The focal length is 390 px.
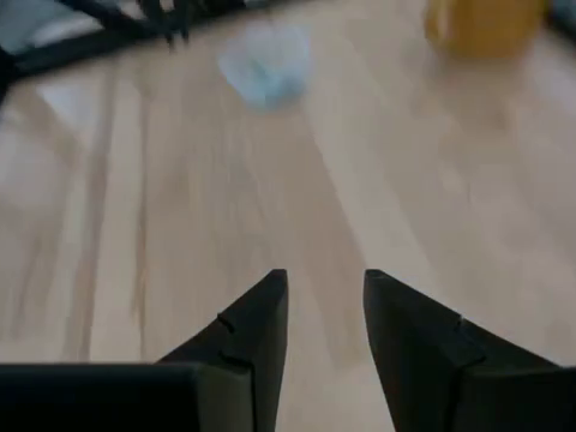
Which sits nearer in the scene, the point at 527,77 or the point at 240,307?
the point at 240,307

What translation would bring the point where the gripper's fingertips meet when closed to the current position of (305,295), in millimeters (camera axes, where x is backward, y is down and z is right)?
(-197, 44, 4)

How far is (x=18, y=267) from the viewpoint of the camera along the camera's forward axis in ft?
1.235

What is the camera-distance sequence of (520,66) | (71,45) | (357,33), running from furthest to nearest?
(71,45)
(357,33)
(520,66)

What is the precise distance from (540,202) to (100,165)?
449mm

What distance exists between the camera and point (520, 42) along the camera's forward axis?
1.378 feet

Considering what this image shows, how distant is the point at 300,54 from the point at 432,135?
7.09 inches

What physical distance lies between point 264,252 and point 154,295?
0.101m

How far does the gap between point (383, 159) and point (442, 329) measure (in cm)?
32.2

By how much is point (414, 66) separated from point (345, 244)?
10.00 inches

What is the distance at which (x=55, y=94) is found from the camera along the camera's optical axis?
568 millimetres

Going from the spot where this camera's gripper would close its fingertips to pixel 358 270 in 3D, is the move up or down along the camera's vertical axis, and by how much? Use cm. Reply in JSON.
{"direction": "down", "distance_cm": 2.5}

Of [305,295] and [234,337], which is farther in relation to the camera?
[305,295]

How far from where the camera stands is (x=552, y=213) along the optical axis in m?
0.310

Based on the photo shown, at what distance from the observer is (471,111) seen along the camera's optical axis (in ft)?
1.287

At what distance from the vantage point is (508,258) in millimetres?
295

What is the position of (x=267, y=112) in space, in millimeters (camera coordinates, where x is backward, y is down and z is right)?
(-450, -120, -25)

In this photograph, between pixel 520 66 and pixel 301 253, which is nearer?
pixel 301 253

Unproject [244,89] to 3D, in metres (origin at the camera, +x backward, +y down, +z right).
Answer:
(-0.446, -0.146, -0.051)

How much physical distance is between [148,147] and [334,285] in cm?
28.1

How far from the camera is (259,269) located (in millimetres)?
328

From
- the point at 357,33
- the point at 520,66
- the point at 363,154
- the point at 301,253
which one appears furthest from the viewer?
the point at 357,33

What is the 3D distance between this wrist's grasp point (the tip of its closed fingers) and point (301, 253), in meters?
0.220

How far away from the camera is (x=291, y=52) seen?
45.5 cm

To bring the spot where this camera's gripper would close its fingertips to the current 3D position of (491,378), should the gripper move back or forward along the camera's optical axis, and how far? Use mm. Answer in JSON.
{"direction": "back", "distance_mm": 58}

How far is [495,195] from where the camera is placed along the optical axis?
0.330 metres

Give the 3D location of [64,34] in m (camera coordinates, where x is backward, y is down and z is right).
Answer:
(-0.647, -0.307, -0.378)
